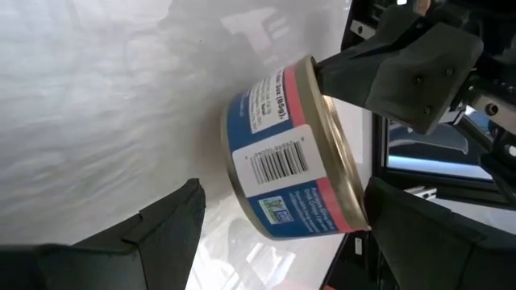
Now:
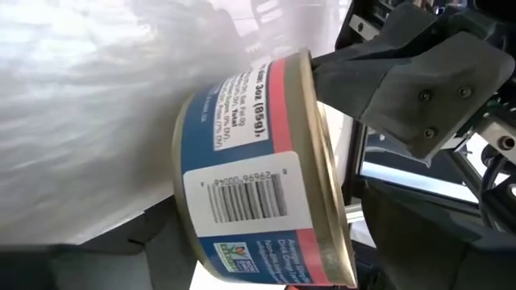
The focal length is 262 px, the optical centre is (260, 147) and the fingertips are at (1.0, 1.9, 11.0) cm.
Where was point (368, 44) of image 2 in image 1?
[364, 44]
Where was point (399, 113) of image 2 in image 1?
[397, 97]
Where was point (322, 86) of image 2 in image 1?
[328, 82]
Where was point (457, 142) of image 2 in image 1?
[454, 116]
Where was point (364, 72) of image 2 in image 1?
[361, 67]
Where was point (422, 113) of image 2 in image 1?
[418, 95]
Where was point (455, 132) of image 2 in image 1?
[448, 106]
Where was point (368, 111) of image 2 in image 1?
[370, 98]
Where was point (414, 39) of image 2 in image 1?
[402, 35]
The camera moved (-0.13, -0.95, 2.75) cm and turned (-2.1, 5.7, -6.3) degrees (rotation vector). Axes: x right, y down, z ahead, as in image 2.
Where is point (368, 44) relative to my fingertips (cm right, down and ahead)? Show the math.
In image 1: (364, 44)
Lens distortion: small
Corrected for the turn = (364, 44) rotated by (2.1, -5.7, 6.3) degrees = (347, 47)
Parallax in x = 347 − 368 = -21 px
Pixels from centre = 347 − 260 = 87 px
Depth = (focal length × move right − pixels from centre × move ahead) ÷ parallax = (262 × (-0.13) − 87 × 2.75) ÷ (-21) = (-34.06 − 239.25) ÷ (-21) = -273.31 ÷ (-21) = 13.0 cm
Right of the camera = (x − centre x) × depth ÷ focal length = (368 − 260) × 13.0 ÷ 262 = 5.4 cm
Down from the camera = (y − centre y) × depth ÷ focal length = (44 − 147) × 13.0 ÷ 262 = -5.1 cm
From the fingertips = (right, down, depth) − fingertips = (5.4, -5.1, 13.0) − (1.0, 1.9, 11.0) = (4.4, -7.0, 2.0) cm
Between the fingers? no
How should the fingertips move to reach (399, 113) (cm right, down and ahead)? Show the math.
In image 1: (397, 97)
Lens distortion: small
Corrected for the turn = (397, 97) rotated by (2.1, -5.7, 6.3) degrees = (371, 103)
Parallax in x = 371 − 399 = -28 px
Pixels from centre = 371 − 260 = 111 px
Depth = (focal length × move right − pixels from centre × move ahead) ÷ parallax = (262 × (-0.13) − 111 × 2.75) ÷ (-28) = (-34.06 − 305.25) ÷ (-28) = -339.31 ÷ (-28) = 12.1 cm
Right of the camera = (x − centre x) × depth ÷ focal length = (399 − 260) × 12.1 ÷ 262 = 6.4 cm
Down from the camera = (y − centre y) × depth ÷ focal length = (113 − 147) × 12.1 ÷ 262 = -1.6 cm
From the fingertips = (right, down, depth) − fingertips = (6.4, -1.6, 12.1) − (1.0, 1.9, 11.0) = (5.4, -3.5, 1.1) cm
Between the fingers? no
